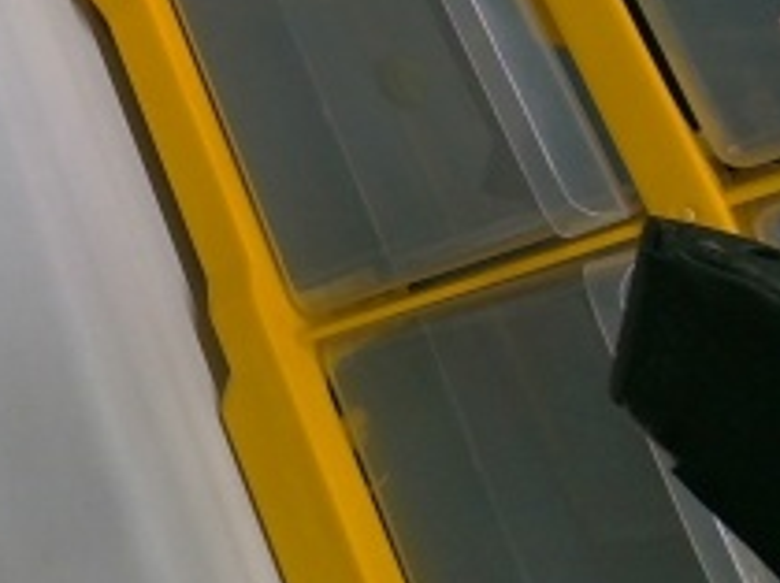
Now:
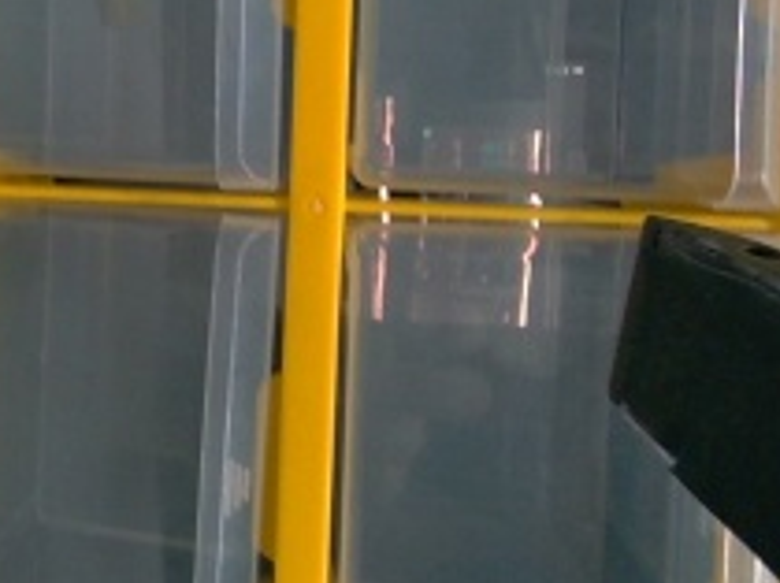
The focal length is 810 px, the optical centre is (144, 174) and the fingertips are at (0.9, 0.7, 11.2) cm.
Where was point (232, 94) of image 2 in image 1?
[529, 141]
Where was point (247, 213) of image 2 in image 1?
[609, 252]
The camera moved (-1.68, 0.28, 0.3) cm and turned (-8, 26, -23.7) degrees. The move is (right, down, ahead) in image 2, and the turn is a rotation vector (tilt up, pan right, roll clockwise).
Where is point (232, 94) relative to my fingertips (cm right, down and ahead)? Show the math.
Same point in image 1: (529, 141)
Lens distortion: small
Corrected for the turn = (529, 141) rotated by (8, -26, 23.7) degrees = (151, 109)
Parallax in x = 151 - 232 = -81 px
Pixels from centre = 151 - 144 = 7 px
Depth = (focal length * move right - pixels from centre * move ahead) / parallax = (810 * (-1.68) - 7 * 0.3) / (-81) = (-1360.8 - 2.1) / (-81) = -1362.9 / (-81) = 16.8 cm
Right of the camera = (x - centre x) * depth / focal length = (232 - 144) * 16.8 / 810 = 1.8 cm
Down from the camera = (y - centre y) * depth / focal length = (94 - 174) * 16.8 / 810 = -1.7 cm
Offset = (right, down, depth) - fingertips = (1.8, -1.7, 16.8) - (0.9, 0.7, 11.2) = (0.9, -2.4, 5.6) cm
Would closing now pinch that exact spot? no
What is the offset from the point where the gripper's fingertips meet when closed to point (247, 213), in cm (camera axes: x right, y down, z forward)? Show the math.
Same point in image 1: (609, 252)
Lens distortion: small
Corrected for the turn = (609, 252) rotated by (8, -26, 23.7) degrees = (167, 223)
Parallax in x = 167 - 247 = -80 px
Pixels from centre = 167 - 144 = 23 px
Depth = (focal length * move right - pixels from centre * move ahead) / parallax = (810 * (-1.68) - 23 * 0.3) / (-80) = (-1360.8 - 6.9) / (-80) = -1367.7 / (-80) = 17.1 cm
Right of the camera = (x - centre x) * depth / focal length = (247 - 144) * 17.1 / 810 = 2.2 cm
Down from the camera = (y - centre y) * depth / focal length = (213 - 174) * 17.1 / 810 = 0.8 cm
Offset = (right, down, depth) - fingertips = (2.2, 0.8, 17.1) - (0.9, 0.7, 11.2) = (1.3, 0.1, 5.9) cm
Would closing now pinch that exact spot? no
